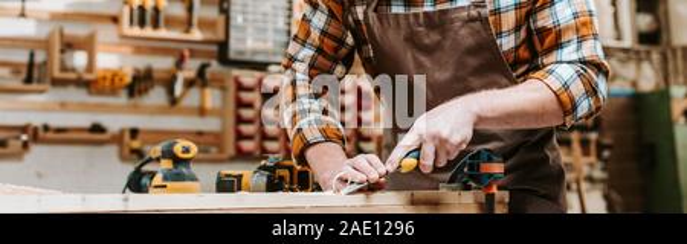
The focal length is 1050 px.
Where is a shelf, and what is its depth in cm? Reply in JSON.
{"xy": [170, 35], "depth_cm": 394.0}
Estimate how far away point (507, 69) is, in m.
2.048
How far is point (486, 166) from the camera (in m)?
1.743
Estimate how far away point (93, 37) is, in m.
3.850
